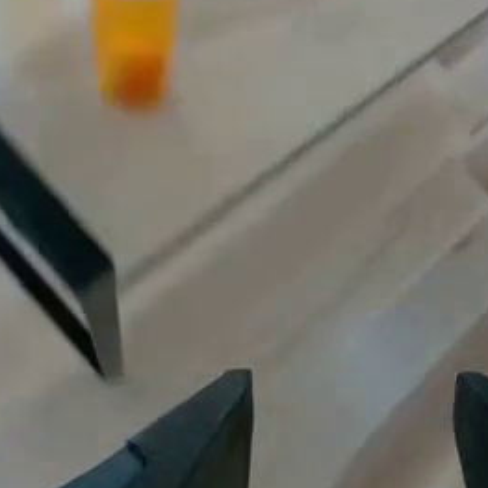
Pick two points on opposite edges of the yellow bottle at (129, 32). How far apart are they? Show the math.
Actual size ≈ 2.2 cm
Opposite edges: (93, 32), (175, 32)
Size in pixels = 175 − 93 = 82 px
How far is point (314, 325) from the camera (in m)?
0.342
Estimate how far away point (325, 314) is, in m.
0.346
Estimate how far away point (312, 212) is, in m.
0.361
